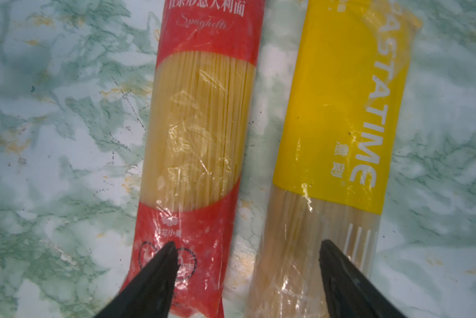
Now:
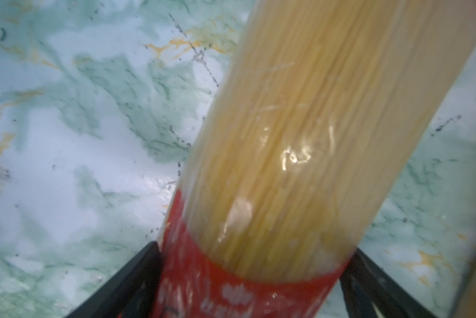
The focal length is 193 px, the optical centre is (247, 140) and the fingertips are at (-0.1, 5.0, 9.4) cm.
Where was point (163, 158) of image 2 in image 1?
[105, 149]
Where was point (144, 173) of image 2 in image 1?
[95, 158]
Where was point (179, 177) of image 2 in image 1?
[112, 160]
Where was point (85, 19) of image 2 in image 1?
[72, 80]
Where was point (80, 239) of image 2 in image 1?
[58, 198]
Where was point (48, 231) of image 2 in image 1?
[41, 194]
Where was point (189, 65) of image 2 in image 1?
[120, 100]
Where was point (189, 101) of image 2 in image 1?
[119, 119]
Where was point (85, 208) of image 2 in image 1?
[63, 179]
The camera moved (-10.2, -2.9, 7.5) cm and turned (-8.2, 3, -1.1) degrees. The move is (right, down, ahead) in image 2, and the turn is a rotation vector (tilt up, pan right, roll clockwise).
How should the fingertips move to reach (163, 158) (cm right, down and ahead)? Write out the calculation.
In image 1: (105, 149)
Lens distortion: small
Without the rotation = (105, 149) rotated by (8.2, -3, 1.1) degrees = (88, 118)
Shift in x = 88 − 163 = -75 px
Pixels from centre = 88 − 247 = -159 px
Depth = (focal length × move right − pixels from centre × move ahead) / shift = (193 × (-10.2) − (-159) × 7.5) / (-75) = (-1968.6 − (-1192.5)) / (-75) = -776.1 / (-75) = 10.3 cm
Right of the camera = (x − centre x) × depth / focal length = (163 − 247) × 10.3 / 193 = -4.5 cm
Down from the camera = (y − centre y) × depth / focal length = (158 − 140) × 10.3 / 193 = 1.0 cm
From the fingertips = (right, down, depth) − fingertips = (-4.5, 1.0, 10.3) − (-0.1, 5.0, 9.4) = (-4.4, -4.0, 0.9) cm
Between the fingers? no
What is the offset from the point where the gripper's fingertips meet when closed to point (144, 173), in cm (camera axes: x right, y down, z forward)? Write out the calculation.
In image 1: (95, 158)
Lens distortion: small
Without the rotation = (95, 158) rotated by (8.2, -3, 1.1) degrees = (78, 127)
Shift in x = 78 − 144 = -66 px
Pixels from centre = 78 − 247 = -169 px
Depth = (focal length × move right − pixels from centre × move ahead) / shift = (193 × (-10.2) − (-169) × 7.5) / (-66) = (-1968.6 − (-1267.5)) / (-66) = -701.1 / (-66) = 10.6 cm
Right of the camera = (x − centre x) × depth / focal length = (144 − 247) × 10.6 / 193 = -5.7 cm
Down from the camera = (y − centre y) × depth / focal length = (173 − 140) × 10.6 / 193 = 1.8 cm
From the fingertips = (right, down, depth) − fingertips = (-5.7, 1.8, 10.6) − (-0.1, 5.0, 9.4) = (-5.6, -3.2, 1.2) cm
Between the fingers? no
